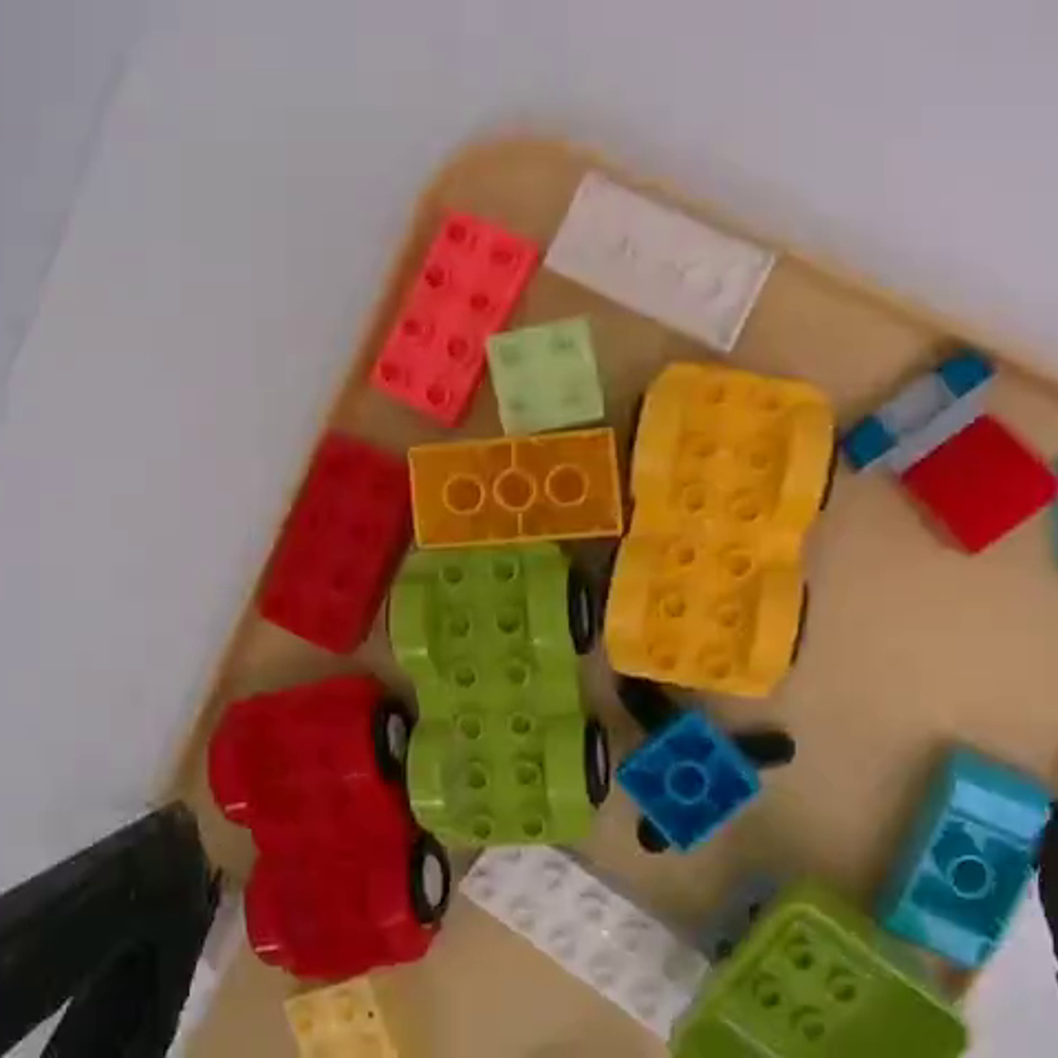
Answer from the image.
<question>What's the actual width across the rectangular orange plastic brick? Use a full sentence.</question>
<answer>Side to side, the width of the rectangular orange plastic brick is about 32 mm.</answer>
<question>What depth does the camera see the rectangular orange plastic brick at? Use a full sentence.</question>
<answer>Seen from the camera, the rectangular orange plastic brick lies at a depth of 264 mm.</answer>
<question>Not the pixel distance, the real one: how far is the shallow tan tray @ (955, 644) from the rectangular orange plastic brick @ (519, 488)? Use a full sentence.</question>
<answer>The real-world distance between the shallow tan tray and the rectangular orange plastic brick is approximately 146 mm.</answer>
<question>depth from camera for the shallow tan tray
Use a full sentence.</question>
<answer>The range from the camera to the shallow tan tray is 273 mm.</answer>
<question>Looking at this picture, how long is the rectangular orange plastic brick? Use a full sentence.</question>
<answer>Tip to tip, the rectangular orange plastic brick measures about 65 mm.</answer>
